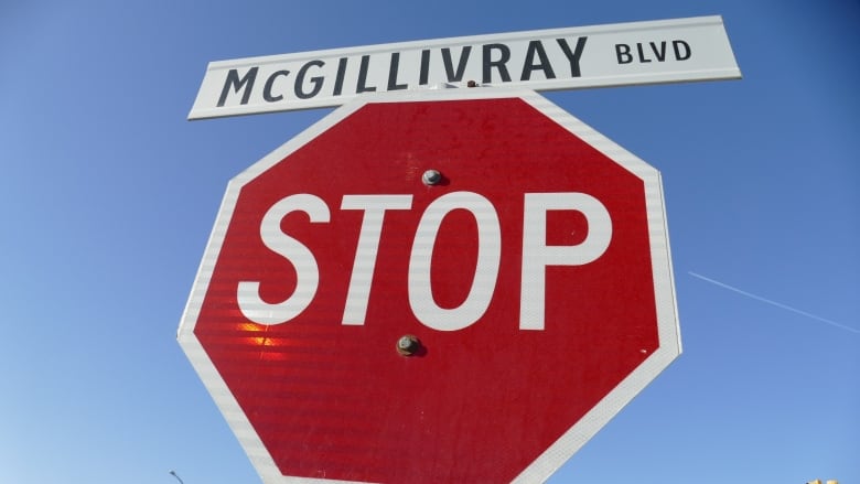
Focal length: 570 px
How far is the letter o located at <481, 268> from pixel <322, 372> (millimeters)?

That's roughly 228 mm.

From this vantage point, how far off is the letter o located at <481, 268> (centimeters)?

The depth is 70.2 cm.

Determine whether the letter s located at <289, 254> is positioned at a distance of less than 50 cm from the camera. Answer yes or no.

No

